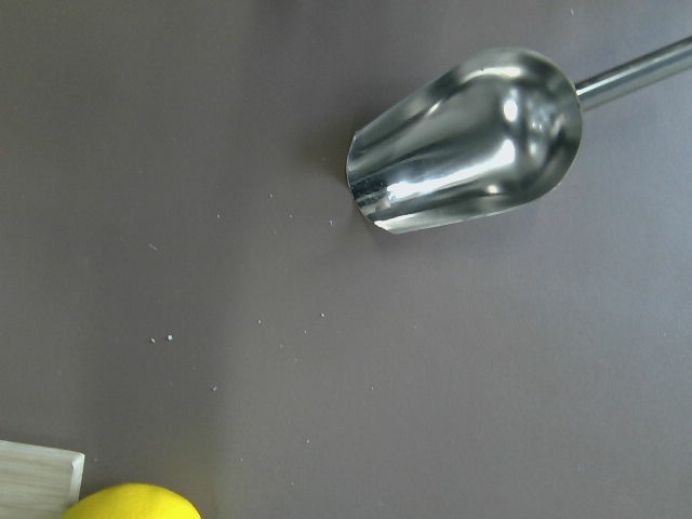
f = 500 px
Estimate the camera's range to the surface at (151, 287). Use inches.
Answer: Maybe 13.0in.
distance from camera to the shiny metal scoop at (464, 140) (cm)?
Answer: Looks like 32.6cm.
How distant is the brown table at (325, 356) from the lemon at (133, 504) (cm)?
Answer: roughly 14.9cm
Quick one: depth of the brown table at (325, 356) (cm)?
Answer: Looks like 34.4cm.
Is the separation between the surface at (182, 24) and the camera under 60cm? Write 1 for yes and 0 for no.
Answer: 1
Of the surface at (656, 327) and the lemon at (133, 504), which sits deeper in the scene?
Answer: The surface at (656, 327), by depth.
